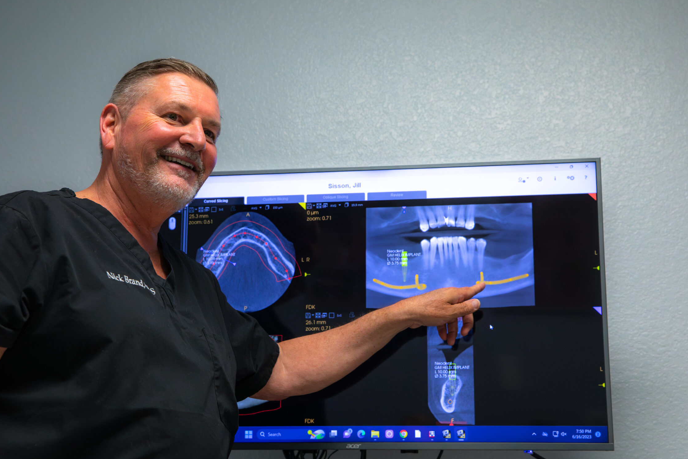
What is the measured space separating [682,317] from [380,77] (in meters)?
1.20

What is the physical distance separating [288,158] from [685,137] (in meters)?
1.26

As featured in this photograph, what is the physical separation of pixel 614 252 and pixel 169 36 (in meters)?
1.72

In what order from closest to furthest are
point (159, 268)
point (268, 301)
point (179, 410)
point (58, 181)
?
point (179, 410) < point (159, 268) < point (268, 301) < point (58, 181)

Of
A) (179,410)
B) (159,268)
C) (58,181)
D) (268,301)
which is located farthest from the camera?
(58,181)

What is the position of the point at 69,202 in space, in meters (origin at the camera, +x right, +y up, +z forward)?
(-0.57, 0.06, 1.24)

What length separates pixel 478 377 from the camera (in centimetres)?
161

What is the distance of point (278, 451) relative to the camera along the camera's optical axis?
1.88 m

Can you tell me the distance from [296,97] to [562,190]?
953 mm

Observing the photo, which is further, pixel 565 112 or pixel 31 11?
pixel 31 11

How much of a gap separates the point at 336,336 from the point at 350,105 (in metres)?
0.83

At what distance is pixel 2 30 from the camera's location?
7.48 ft

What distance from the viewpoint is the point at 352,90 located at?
203 cm

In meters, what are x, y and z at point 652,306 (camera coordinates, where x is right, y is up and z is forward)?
(0.91, -0.23, 1.75)

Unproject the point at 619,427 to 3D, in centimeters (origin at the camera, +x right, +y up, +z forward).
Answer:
(79, -57, 171)

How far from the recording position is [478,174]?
171 cm

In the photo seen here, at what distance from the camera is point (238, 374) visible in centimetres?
151

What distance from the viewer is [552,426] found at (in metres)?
1.55

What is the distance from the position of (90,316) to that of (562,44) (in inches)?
64.3

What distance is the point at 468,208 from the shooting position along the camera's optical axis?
1.69 m

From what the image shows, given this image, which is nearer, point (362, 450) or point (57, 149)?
point (362, 450)

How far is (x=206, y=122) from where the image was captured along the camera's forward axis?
58.9 inches

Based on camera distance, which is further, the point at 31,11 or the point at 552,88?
the point at 31,11
